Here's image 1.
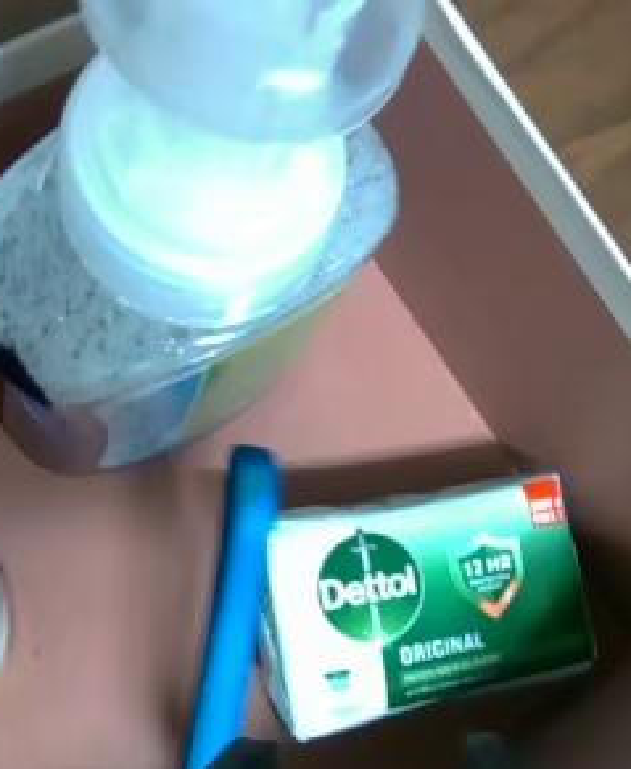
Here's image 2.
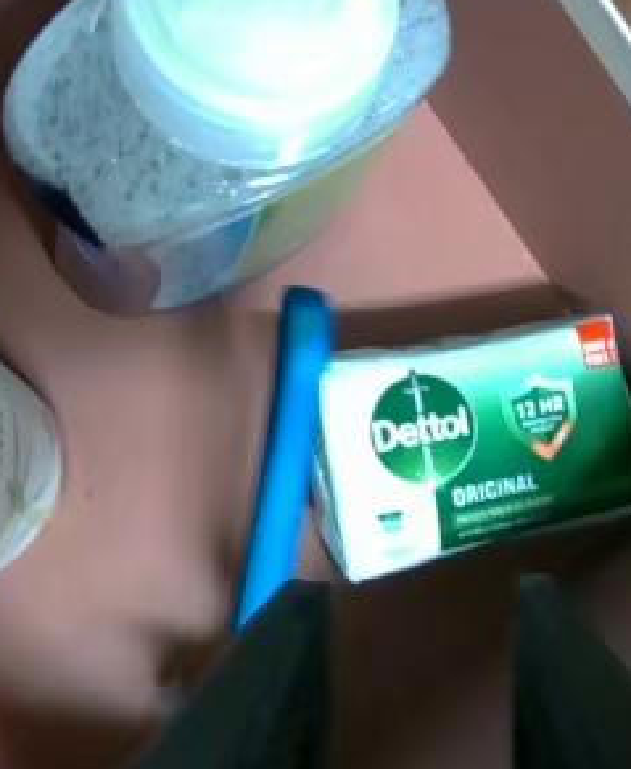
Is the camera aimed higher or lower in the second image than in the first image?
lower

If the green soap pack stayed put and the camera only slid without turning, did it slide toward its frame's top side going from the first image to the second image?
no

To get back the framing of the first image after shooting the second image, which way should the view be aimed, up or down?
up

